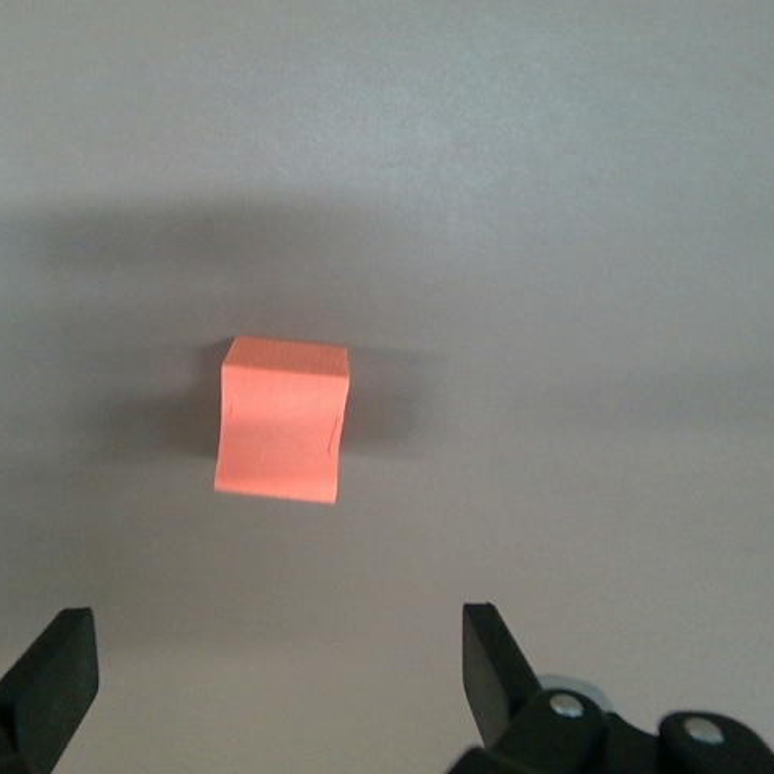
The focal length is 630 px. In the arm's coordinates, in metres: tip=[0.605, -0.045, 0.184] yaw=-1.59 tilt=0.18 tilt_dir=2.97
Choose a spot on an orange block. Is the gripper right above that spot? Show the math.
Orange block: pixel (282, 387)
Going straight down, the gripper lands at: (303, 431)
Offset right in the image ≈ -0.009 m
Offset up in the image ≈ 0.021 m
Image right, in the arm's axes = (cos(yaw), sin(yaw)) = (cos(-1.59), sin(-1.59)) = (-0.019, -1.000)
Image up, in the arm's axes = (-sin(yaw), cos(yaw)) = (1.000, -0.019)
Move = offset right · image right + offset up · image up = -0.009 · (-0.019, -1.000) + 0.021 · (1.000, -0.019) = (0.021, 0.009) m
New position = tip + move = (0.605, -0.045) + (0.021, 0.009) = (0.626, -0.036) m
Distance to move = √(0.021² + 0.009²) = 0.023 m
Lined up (within 0.02 m)? 0.023 ≥ 0.02, so no
